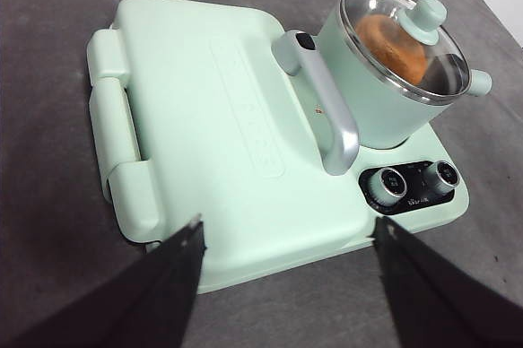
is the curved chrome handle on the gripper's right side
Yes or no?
Yes.

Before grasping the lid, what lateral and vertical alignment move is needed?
4.5 in to the right and 0.5 in up in the gripper's frame.

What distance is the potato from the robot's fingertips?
Roughly 12.9 in.

